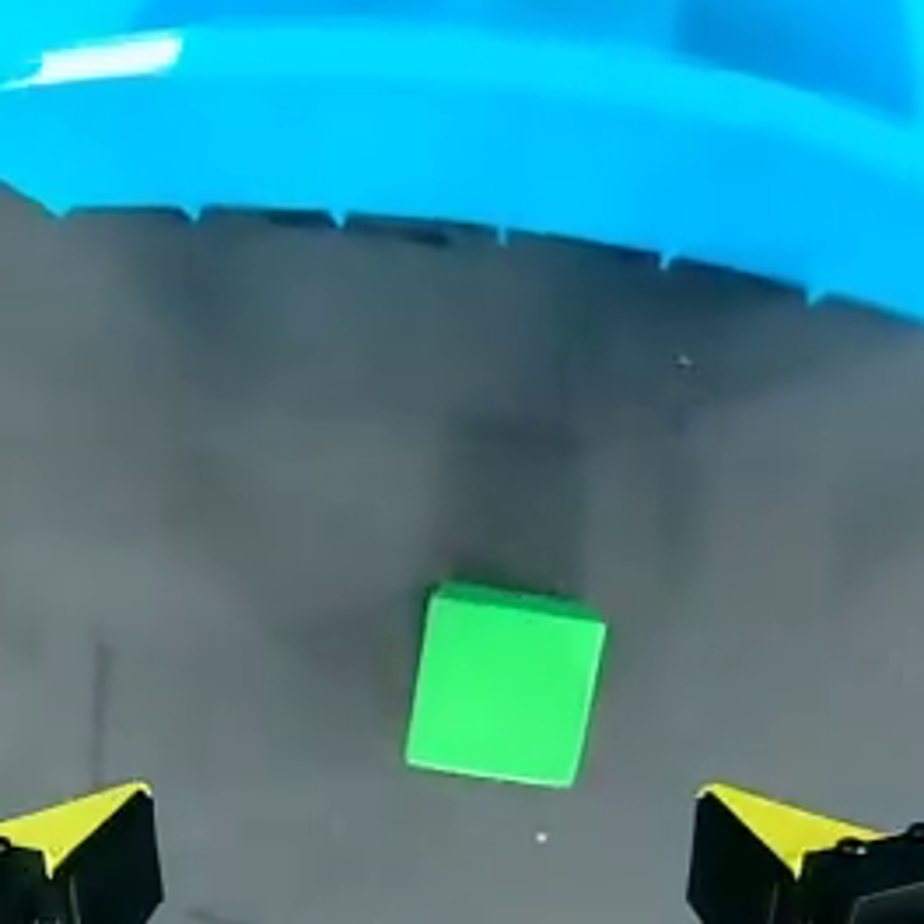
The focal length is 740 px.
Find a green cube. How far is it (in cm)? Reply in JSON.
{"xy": [509, 656], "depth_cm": 12.1}
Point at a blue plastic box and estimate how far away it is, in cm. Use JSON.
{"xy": [827, 61], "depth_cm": 13.8}
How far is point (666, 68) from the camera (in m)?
0.073
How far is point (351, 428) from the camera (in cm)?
14.9
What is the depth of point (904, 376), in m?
0.143
